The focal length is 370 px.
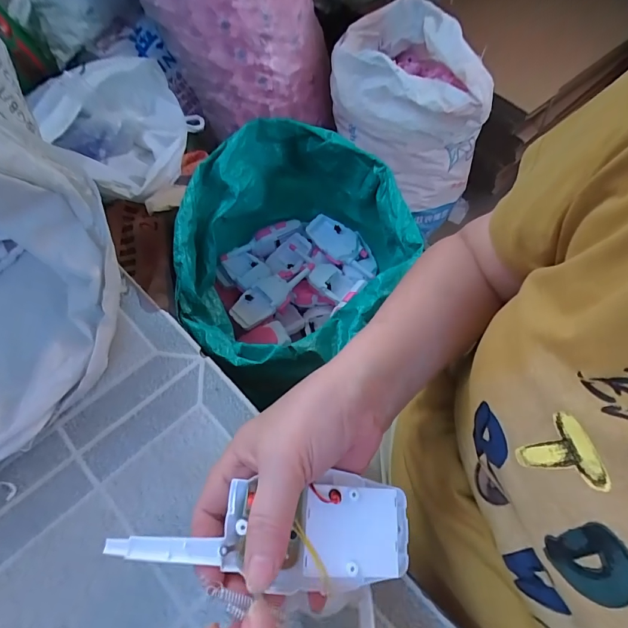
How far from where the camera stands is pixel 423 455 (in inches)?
12.90

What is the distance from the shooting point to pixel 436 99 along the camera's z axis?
83.0cm

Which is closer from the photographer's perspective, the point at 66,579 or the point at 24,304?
the point at 66,579

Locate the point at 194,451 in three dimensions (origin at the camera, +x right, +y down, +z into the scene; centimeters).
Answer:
(-9.3, 10.7, 29.0)

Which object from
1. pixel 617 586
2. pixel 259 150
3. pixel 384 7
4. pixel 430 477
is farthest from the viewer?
pixel 384 7

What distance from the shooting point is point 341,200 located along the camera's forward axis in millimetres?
652

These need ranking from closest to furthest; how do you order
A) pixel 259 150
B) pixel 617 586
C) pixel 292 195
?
pixel 617 586
pixel 259 150
pixel 292 195

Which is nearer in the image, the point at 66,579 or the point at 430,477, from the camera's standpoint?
the point at 66,579

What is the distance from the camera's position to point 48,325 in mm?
308

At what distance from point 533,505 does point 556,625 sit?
94 millimetres

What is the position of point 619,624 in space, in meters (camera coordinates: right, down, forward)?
(0.140, 0.142, 0.171)

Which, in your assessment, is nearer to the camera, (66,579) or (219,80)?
(66,579)

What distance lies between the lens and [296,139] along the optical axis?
0.605 metres

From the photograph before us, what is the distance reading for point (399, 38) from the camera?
97.9cm

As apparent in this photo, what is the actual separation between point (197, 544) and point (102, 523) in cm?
10.8

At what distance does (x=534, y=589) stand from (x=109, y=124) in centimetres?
104.0

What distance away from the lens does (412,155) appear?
98.3 cm

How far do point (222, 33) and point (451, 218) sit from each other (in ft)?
3.051

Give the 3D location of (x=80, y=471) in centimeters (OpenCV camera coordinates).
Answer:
(-17.4, 11.7, 27.7)

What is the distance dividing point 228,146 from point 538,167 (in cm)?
43.8

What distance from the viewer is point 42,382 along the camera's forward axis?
269 millimetres

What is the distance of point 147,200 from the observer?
78.5 centimetres

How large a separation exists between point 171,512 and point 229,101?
3.351ft
